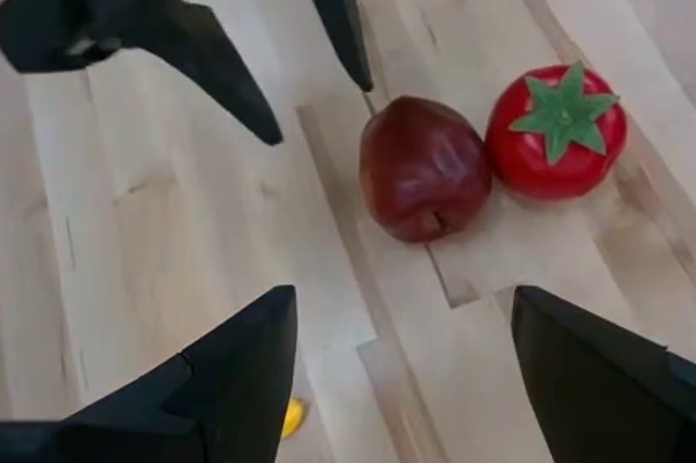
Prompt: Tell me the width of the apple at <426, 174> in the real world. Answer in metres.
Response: 0.066 metres

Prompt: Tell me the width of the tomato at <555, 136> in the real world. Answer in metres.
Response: 0.067 metres

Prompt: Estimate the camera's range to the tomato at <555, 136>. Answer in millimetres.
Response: 245 millimetres

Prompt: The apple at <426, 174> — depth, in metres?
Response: 0.251 metres

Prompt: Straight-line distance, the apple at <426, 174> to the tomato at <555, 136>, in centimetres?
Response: 6.2 centimetres

